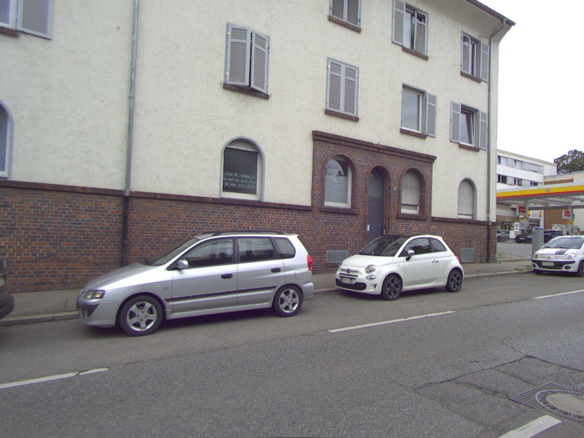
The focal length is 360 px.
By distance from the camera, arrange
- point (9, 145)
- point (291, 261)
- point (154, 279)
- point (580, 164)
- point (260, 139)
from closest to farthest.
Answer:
point (154, 279) < point (291, 261) < point (9, 145) < point (260, 139) < point (580, 164)

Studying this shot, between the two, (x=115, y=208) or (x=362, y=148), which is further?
(x=362, y=148)

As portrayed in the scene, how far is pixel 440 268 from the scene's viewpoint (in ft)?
29.9

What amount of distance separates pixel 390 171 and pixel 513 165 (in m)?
50.8

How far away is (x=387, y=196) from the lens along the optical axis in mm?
13321

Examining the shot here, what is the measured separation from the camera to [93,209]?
8.73 m

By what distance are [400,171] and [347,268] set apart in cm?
658

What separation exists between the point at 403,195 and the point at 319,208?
13.8ft

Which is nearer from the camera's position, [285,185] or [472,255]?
[285,185]

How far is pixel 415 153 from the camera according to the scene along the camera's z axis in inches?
554

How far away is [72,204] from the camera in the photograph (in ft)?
27.9

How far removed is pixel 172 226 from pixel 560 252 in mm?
13183

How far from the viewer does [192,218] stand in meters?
9.87

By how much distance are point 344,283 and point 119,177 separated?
6065 millimetres

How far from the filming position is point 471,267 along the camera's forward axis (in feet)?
44.2

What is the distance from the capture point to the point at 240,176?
10.8 meters

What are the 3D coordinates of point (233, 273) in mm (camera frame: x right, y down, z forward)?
(-980, 892, 6103)

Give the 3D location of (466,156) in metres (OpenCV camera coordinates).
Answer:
(7.79, -2.69, 15.85)

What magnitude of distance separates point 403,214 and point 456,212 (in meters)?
3.70

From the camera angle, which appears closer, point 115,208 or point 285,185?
point 115,208

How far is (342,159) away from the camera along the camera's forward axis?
43.3 ft

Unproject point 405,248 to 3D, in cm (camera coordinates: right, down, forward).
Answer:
(271, 69, 853)

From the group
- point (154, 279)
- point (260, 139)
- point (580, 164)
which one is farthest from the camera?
point (580, 164)
